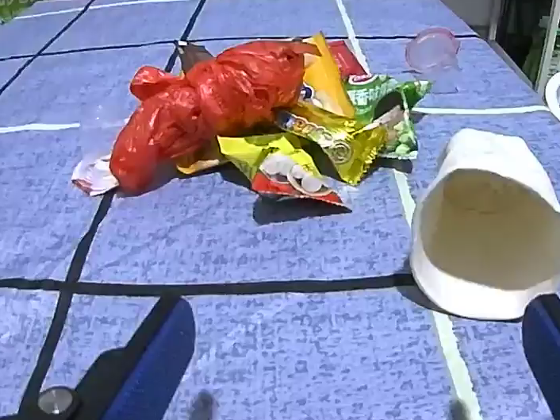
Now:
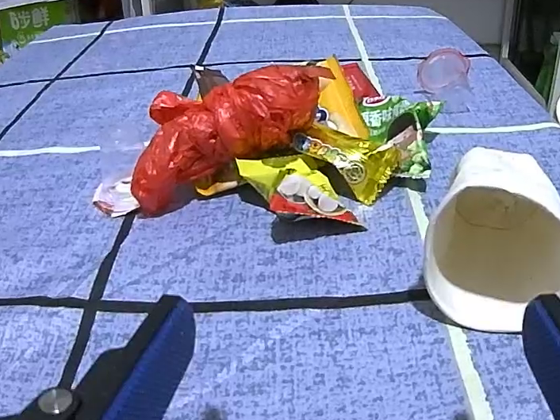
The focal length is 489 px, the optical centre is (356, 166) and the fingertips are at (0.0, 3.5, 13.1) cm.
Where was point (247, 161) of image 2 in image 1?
[229, 139]
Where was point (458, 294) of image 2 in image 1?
[445, 280]
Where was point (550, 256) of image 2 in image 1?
[540, 243]
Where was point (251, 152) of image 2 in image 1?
[234, 130]
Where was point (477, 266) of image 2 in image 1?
[464, 251]
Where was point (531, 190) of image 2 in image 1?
[522, 174]
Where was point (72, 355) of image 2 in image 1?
[48, 339]
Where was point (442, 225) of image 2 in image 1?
[429, 209]
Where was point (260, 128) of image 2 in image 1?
[244, 105]
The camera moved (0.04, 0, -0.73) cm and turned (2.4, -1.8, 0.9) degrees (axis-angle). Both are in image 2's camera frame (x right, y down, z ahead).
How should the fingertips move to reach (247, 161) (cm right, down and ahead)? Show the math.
In image 1: (229, 139)
Lens distortion: small
Without the rotation = (229, 139) rotated by (-2.4, 1.8, -0.9) degrees = (245, 161)
Disparity in x = 245 - 247 = -2 px, too small to triangulate
Depth by eye ≈ 27.0 cm
Right of the camera = (x - centre x) * depth / focal length = (247 - 356) * 27.0 / 489 = -6.0 cm
Down from the camera = (y - centre y) * depth / focal length = (161 - 166) * 27.0 / 489 = -0.3 cm
From the fingertips = (right, down, depth) - fingertips = (-6.0, -0.3, 27.0) - (0.0, 3.5, 13.1) = (-6.0, -3.8, 13.9) cm
Between the fingers? no
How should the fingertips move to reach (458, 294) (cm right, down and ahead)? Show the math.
In image 1: (445, 280)
Lens distortion: small
Without the rotation = (445, 280) rotated by (-2.4, 1.8, -0.9) degrees = (464, 301)
Disparity in y = 301 - 294 = 7 px, too small to triangulate
Depth by eye ≈ 21.0 cm
Right of the camera ≈ 4.6 cm
Down from the camera ≈ 5.7 cm
From the fingertips = (right, down, depth) - fingertips = (4.6, 5.7, 21.0) - (0.0, 3.5, 13.1) = (4.6, 2.2, 7.9) cm
Between the fingers? no
